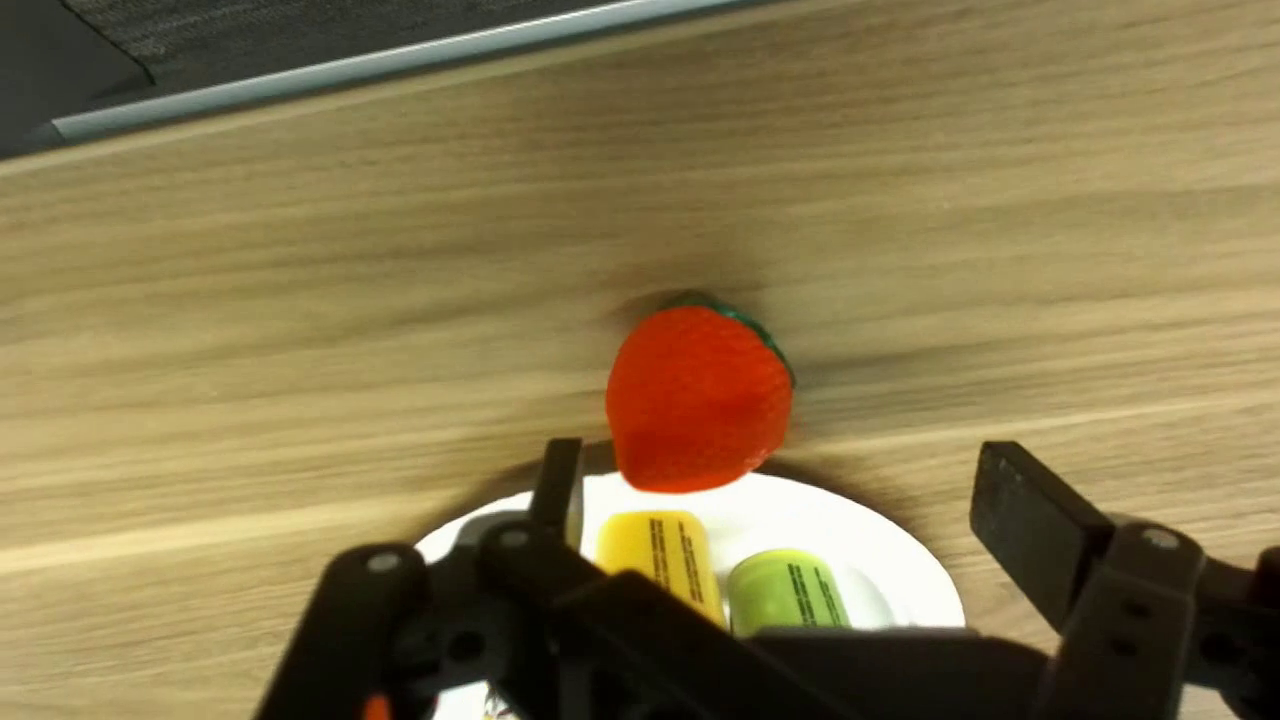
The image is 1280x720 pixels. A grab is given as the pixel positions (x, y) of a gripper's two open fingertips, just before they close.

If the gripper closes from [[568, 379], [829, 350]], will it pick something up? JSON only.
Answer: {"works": true}

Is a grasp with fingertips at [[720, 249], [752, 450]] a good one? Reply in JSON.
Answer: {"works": true}

